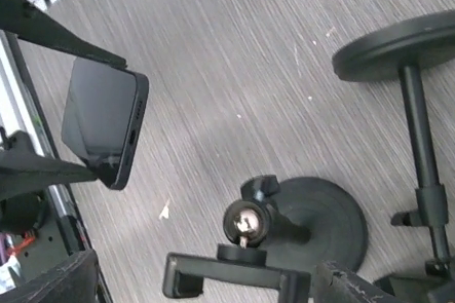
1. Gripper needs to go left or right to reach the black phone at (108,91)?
left
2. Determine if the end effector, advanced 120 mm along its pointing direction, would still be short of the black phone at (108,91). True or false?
True
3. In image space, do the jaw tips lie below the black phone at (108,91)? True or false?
True
